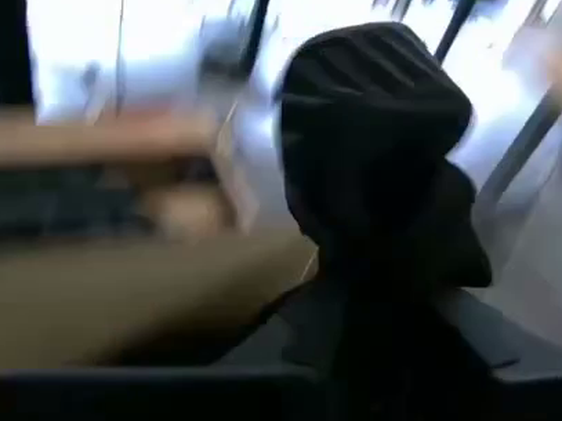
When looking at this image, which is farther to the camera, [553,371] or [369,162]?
[369,162]

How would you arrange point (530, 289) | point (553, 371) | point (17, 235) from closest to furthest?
point (553, 371), point (17, 235), point (530, 289)

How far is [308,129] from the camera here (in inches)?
3.61

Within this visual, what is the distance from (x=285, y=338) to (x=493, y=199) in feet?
7.261

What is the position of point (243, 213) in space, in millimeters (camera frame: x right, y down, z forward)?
(-47, 3, 601)

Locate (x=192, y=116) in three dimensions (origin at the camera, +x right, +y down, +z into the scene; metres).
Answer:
(-0.133, -0.144, 0.701)

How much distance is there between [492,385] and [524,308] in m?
1.814

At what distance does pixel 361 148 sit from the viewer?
88mm

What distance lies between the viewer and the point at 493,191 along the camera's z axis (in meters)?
2.073

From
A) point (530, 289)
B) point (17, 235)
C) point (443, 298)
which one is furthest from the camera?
point (530, 289)

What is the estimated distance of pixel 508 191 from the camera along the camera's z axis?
82.98 inches

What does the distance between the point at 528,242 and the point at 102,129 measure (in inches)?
72.10

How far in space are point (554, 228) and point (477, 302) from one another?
7.453 ft

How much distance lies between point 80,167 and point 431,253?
57.6 cm

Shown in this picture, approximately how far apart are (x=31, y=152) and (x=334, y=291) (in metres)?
0.591

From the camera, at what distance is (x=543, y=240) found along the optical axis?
189.9cm

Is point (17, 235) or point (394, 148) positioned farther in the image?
point (17, 235)

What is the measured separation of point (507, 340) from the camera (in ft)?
0.205

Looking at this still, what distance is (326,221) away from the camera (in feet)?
0.298

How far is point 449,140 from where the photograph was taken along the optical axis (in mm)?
87

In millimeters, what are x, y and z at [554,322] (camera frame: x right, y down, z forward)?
(1025, 421, 1579)

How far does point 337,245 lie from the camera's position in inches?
3.56
